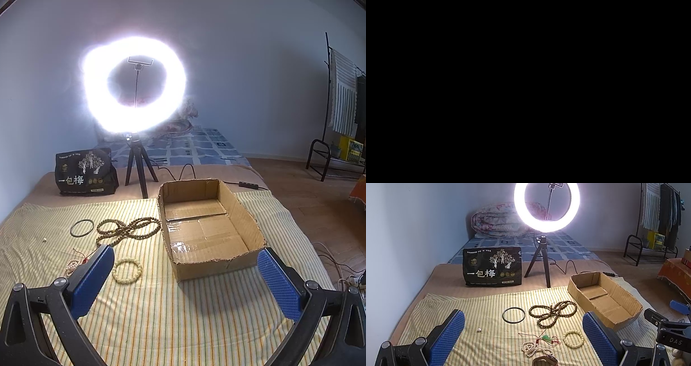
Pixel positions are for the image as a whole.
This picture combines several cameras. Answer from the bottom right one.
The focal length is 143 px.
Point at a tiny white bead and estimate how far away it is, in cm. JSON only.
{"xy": [479, 329], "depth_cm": 36.2}
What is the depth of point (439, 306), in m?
0.430
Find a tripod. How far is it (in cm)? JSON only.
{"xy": [543, 249], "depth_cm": 55.0}
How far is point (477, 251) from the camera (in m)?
0.537
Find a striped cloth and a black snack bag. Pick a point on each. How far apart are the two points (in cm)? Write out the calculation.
Striped cloth: pixel (480, 361), depth ≈ 28.1 cm
Black snack bag: pixel (492, 267), depth ≈ 54.6 cm
Gap in the image plane ≈ 23.2 cm
Depth gap = 54.6 - 28.1 = 26.5 cm
Total distance = √(gap in the image plane² + depth gap²) = √(23.2² + 26.5²) = 35.2 cm
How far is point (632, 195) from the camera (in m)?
1.532
